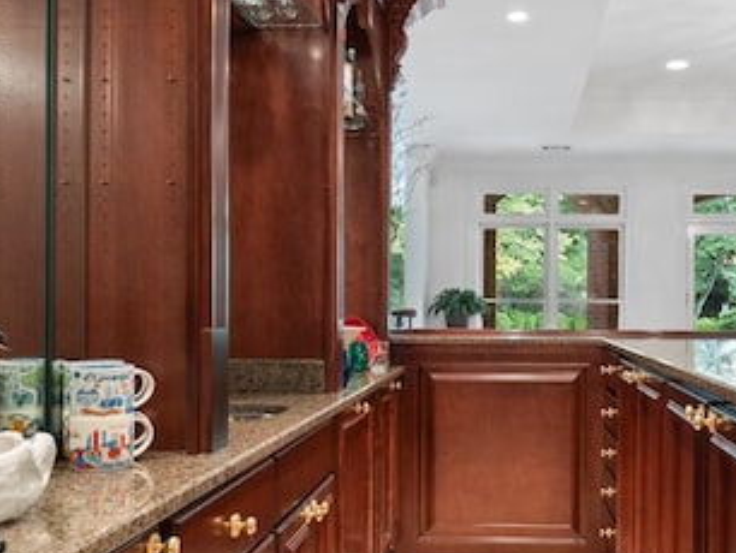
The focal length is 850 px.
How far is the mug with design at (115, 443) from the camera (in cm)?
124.5
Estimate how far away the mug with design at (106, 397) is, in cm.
127.0
